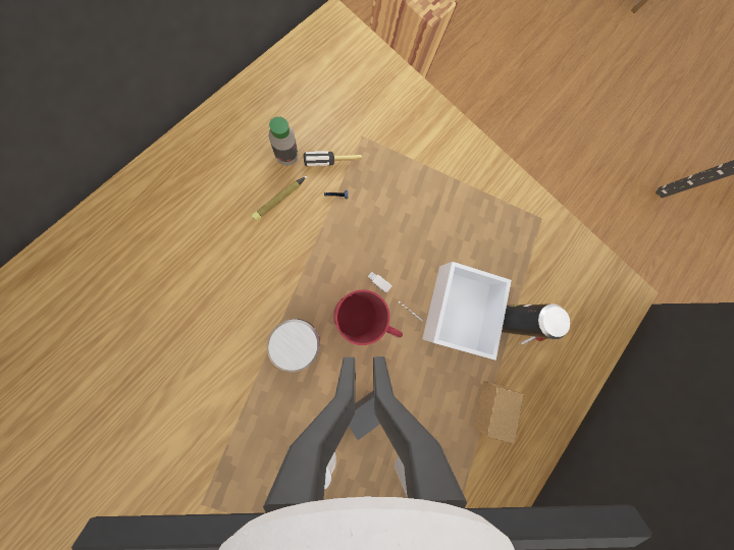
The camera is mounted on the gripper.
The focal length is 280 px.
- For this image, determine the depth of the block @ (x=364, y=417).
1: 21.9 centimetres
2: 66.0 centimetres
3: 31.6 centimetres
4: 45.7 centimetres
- 4
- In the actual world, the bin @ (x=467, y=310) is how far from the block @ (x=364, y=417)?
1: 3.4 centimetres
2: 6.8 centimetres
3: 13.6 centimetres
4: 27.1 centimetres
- 4
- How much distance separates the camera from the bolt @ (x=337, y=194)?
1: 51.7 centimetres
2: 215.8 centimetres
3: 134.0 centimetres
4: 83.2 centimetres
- 1
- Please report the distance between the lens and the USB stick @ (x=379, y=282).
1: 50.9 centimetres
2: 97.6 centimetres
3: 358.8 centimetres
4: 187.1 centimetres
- 1
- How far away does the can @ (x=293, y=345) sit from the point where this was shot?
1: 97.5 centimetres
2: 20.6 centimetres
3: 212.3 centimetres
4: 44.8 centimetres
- 4
